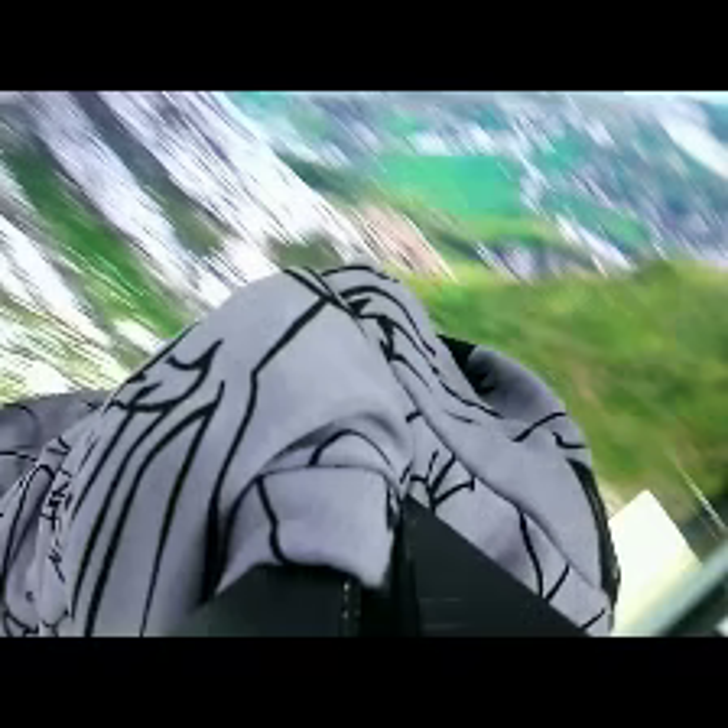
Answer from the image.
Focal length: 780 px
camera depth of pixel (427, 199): 19 in
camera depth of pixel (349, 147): 19 in
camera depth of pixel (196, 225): 18 in
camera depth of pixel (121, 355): 17 in
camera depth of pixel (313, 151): 20 in
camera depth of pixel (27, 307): 17 in
